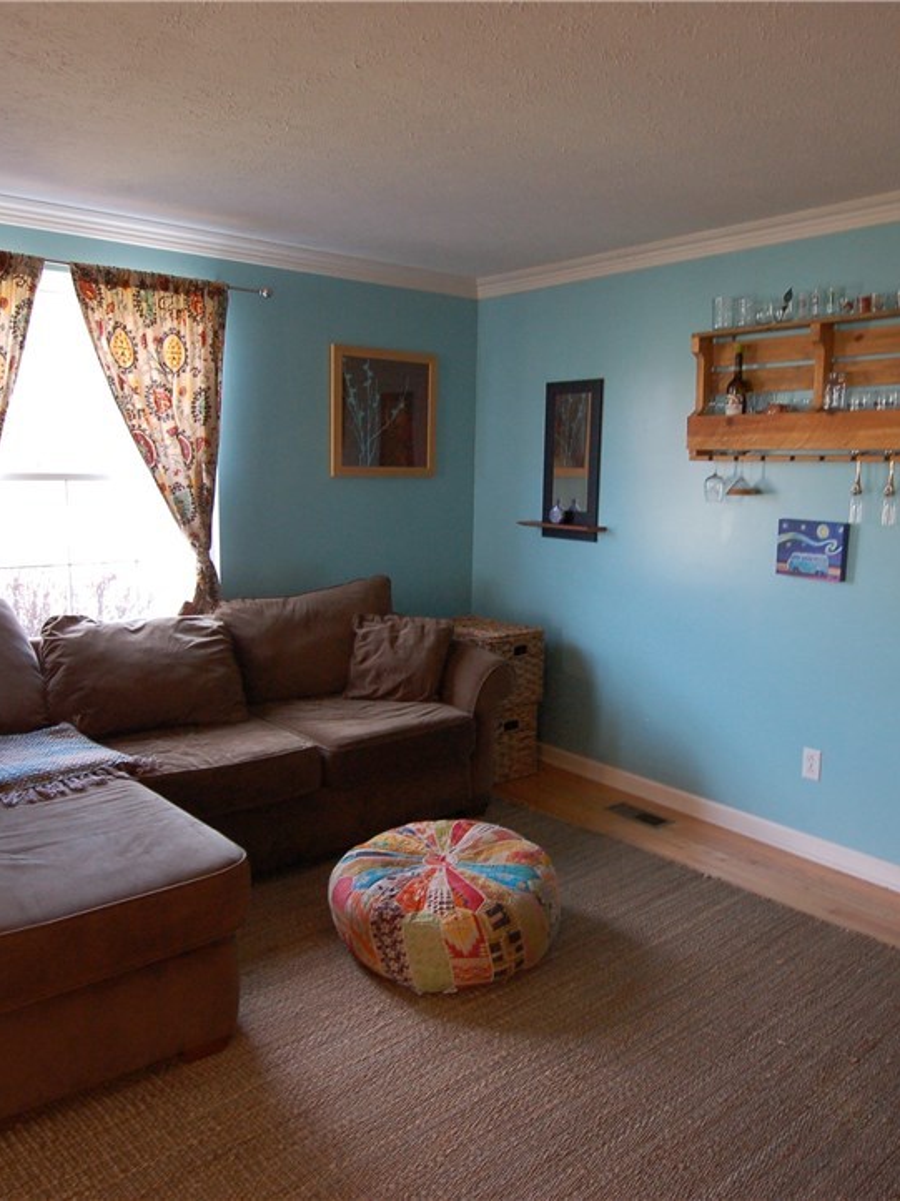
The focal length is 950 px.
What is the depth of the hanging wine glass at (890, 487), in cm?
314.7
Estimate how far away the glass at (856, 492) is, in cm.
323.5
